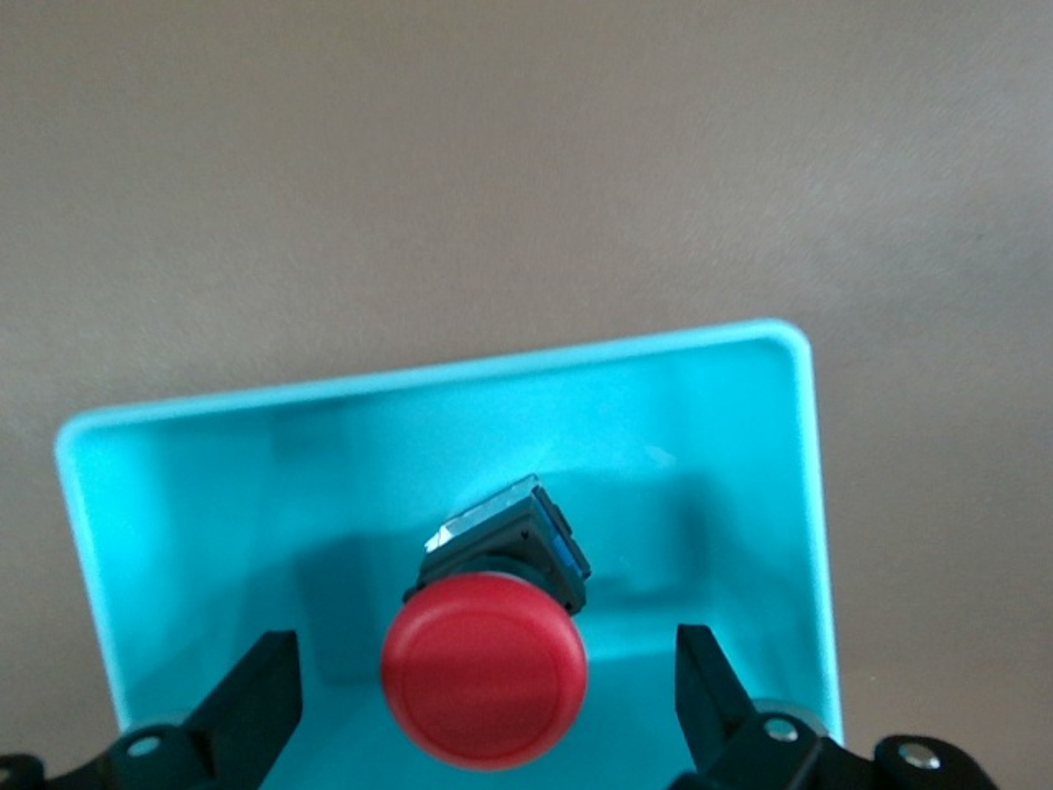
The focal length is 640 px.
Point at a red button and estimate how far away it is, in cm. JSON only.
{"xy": [484, 667], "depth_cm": 11.3}
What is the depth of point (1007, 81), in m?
0.17
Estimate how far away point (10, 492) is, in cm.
19.6
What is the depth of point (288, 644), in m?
0.14
